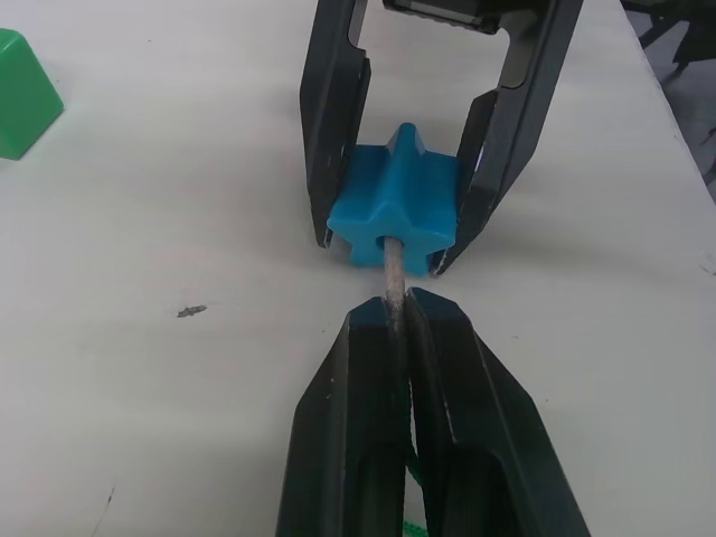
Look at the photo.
What distance separates the spot at pixel (437, 375) from the camera? In m, please.
Answer: 0.066m
What depth does the camera see the spot at pixel (194, 278) at? In m, please.
Answer: 0.121m
ok so the spot at pixel (88, 97) and the spot at pixel (96, 501), which one is further away from the camera in this shot
Answer: the spot at pixel (88, 97)
How far from the camera would you say the spot at pixel (542, 104) is? In m, please.
Answer: 0.101m
Depth of the spot at pixel (380, 224) from the viewer? In m, please.
Answer: 0.105m
Work out how far the spot at pixel (270, 329) is from the camera's viewpoint. In m, please.
Answer: 0.114m
